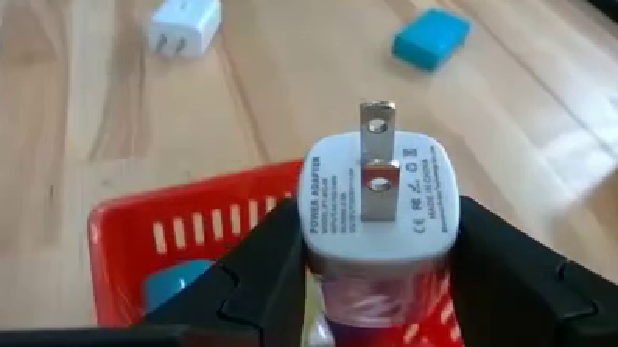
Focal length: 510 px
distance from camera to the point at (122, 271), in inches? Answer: 7.1 in
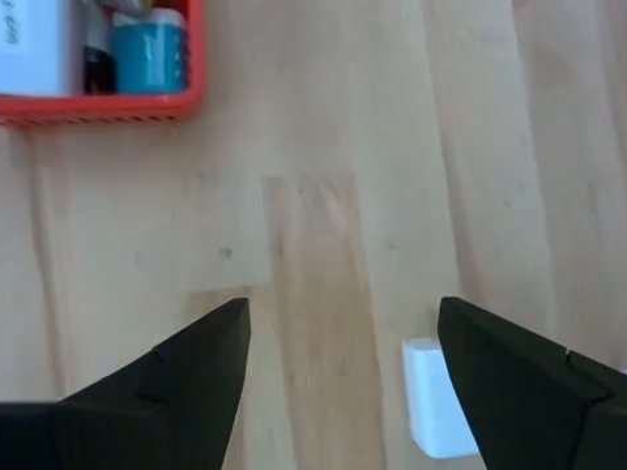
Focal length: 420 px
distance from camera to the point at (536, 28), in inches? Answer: 8.1 in
